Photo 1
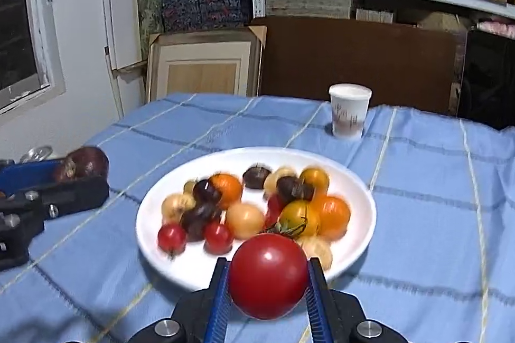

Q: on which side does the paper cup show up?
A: Right.
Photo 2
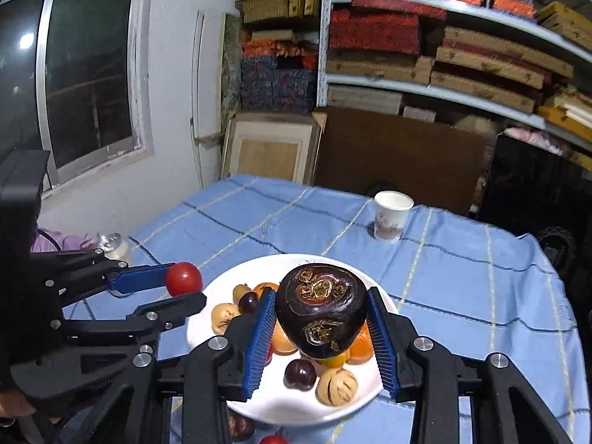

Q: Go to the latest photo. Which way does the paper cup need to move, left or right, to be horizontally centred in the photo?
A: Left.
